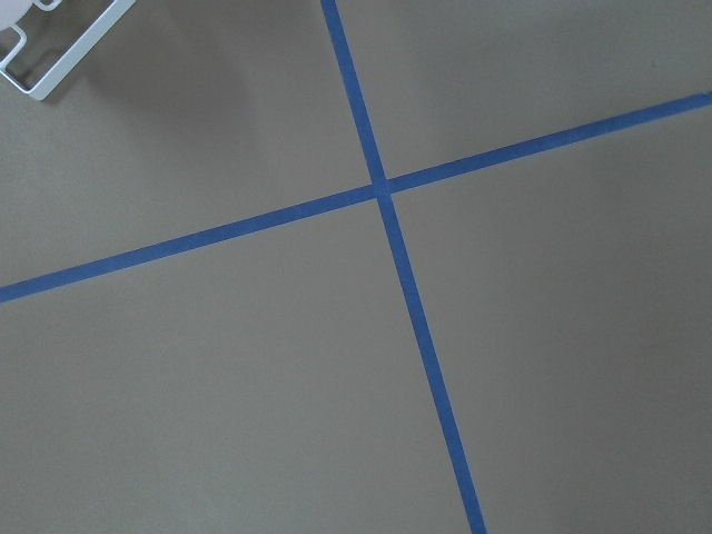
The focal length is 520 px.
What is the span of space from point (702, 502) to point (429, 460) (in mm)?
188

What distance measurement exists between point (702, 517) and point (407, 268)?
0.262m

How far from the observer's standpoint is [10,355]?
0.339m

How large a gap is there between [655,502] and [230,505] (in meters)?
0.285

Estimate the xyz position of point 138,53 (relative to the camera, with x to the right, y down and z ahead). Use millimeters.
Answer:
(-144, -143, 342)

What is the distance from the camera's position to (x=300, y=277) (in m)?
0.344

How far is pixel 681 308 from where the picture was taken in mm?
349

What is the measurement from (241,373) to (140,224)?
11.9cm

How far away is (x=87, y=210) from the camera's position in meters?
0.341

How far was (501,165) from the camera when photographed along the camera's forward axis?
1.138 ft

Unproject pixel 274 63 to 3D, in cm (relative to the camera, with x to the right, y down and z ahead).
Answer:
(-5.5, -13.7, 34.4)

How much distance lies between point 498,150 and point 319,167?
12.0cm

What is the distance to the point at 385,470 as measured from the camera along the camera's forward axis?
1.128 feet

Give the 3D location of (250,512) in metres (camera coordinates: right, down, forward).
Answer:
(-0.070, 0.160, 0.342)

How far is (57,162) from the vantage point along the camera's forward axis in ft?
1.118

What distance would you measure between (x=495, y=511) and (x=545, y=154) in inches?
9.50

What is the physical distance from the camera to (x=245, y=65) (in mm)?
344

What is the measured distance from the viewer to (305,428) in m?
0.343
